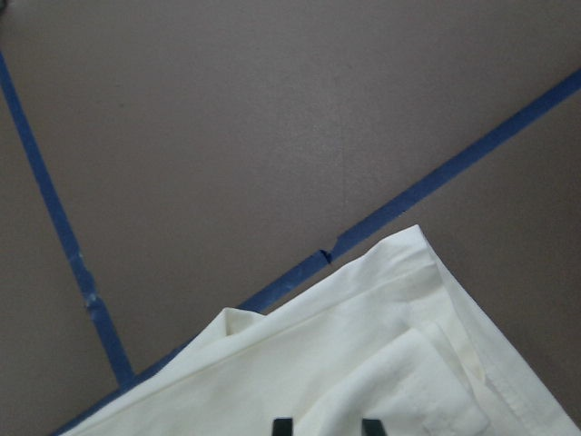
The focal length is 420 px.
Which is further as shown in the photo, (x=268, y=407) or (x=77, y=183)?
(x=77, y=183)

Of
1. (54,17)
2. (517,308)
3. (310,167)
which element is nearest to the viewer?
(517,308)

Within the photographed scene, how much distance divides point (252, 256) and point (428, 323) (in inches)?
3.92

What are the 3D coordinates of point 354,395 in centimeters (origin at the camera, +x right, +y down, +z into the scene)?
(2.7, 7.7, 18.2)

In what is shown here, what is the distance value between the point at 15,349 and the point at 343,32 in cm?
29.1

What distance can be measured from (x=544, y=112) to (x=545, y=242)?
8.1cm

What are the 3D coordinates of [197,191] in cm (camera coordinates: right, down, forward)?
(-6.0, -1.6, 26.6)

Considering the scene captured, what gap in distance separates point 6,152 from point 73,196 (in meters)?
0.081

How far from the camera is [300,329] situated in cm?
21.0

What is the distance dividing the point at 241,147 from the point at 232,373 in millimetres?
139

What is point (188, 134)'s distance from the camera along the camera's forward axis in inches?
11.32

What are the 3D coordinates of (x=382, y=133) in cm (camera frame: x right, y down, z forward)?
(5.6, -5.1, 25.7)

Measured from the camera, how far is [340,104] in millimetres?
272

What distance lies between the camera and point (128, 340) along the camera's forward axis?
23.0 centimetres

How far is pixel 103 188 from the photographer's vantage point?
28.2 cm

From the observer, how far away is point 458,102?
255 mm

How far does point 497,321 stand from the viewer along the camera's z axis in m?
0.198

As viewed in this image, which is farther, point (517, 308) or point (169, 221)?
point (169, 221)

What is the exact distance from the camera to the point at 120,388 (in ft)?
0.722

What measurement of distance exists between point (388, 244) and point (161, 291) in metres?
0.130

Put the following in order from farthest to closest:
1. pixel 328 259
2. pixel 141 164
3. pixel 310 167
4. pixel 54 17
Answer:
1. pixel 54 17
2. pixel 141 164
3. pixel 310 167
4. pixel 328 259

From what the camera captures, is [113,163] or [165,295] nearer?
[165,295]

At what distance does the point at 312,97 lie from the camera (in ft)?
0.917
